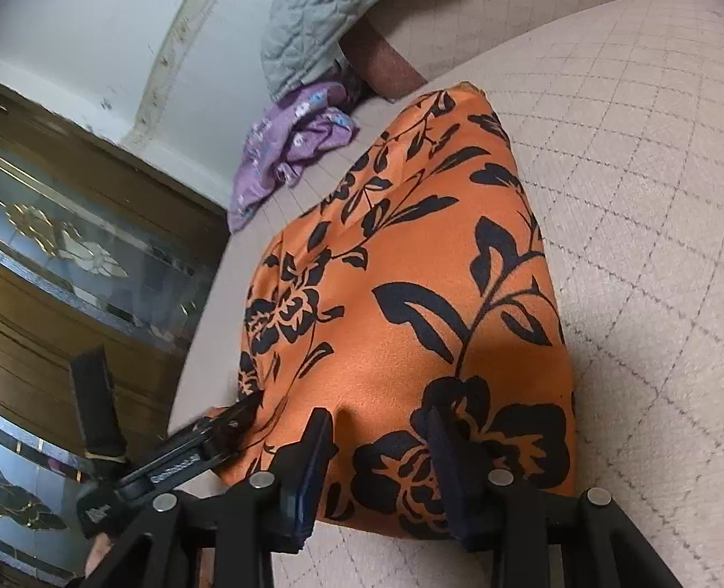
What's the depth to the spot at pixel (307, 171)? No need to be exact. 56 cm or so.
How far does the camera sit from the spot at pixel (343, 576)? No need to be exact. Depth: 14 cm.
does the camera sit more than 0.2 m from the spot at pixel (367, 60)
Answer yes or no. Yes.
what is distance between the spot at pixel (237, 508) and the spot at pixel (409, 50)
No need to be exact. Roughly 57 cm in a straight line.
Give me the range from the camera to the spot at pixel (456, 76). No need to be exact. I'd say 36 cm.
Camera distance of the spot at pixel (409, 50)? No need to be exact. Roughly 42 cm from the viewpoint.
